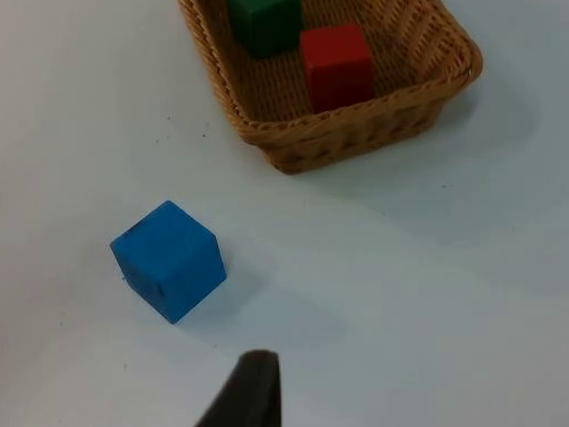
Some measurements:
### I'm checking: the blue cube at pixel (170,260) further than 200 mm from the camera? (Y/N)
Y

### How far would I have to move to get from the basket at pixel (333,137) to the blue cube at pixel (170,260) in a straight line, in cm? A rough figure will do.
Approximately 15 cm

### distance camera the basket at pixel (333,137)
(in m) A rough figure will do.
Approximately 0.49 m

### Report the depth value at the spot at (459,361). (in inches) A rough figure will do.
Approximately 16 in

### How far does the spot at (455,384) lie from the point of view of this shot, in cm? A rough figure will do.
Approximately 41 cm

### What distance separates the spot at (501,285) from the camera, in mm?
Approximately 447 mm

